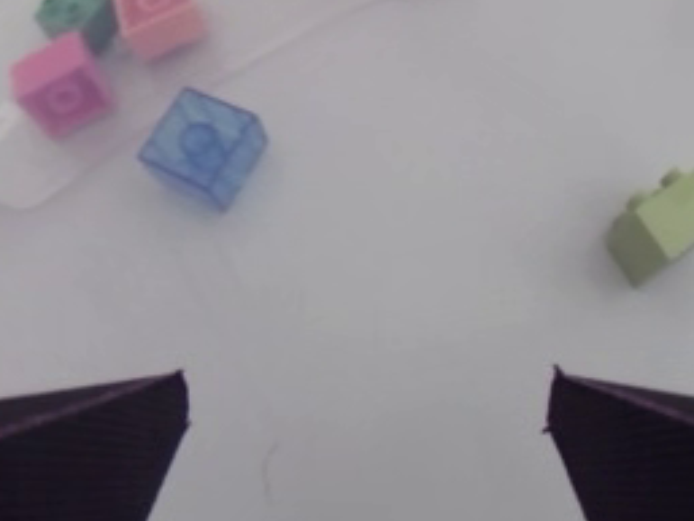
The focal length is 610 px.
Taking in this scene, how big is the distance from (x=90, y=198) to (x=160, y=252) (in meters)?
0.040

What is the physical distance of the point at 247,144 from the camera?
0.200m

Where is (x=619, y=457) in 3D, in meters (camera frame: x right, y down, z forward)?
(0.040, 0.030, 0.081)

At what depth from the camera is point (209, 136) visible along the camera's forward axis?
19.8 centimetres

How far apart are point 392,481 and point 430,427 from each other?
0.021m

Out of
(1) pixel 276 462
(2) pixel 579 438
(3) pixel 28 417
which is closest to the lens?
(3) pixel 28 417

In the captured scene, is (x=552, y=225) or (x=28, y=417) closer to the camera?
(x=28, y=417)

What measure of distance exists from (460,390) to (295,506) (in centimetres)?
6.4

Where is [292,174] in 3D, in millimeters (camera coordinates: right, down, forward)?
(-19, -31, 216)

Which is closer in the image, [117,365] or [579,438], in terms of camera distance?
[579,438]

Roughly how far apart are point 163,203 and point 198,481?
0.100 m

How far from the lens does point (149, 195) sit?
8.63 inches

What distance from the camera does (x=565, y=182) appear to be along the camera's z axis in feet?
0.674

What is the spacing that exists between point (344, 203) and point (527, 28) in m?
0.106

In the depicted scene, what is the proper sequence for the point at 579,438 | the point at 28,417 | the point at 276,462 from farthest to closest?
the point at 276,462
the point at 579,438
the point at 28,417

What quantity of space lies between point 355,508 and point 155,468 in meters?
0.100

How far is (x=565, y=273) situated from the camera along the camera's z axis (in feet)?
0.643

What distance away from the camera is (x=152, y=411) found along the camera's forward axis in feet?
0.312

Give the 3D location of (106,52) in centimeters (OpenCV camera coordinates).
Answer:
(-10.6, -9.0, 24.3)

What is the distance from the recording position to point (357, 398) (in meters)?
0.190

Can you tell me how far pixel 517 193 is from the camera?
206 mm

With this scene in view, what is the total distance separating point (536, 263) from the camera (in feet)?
0.649

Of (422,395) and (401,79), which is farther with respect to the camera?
(401,79)
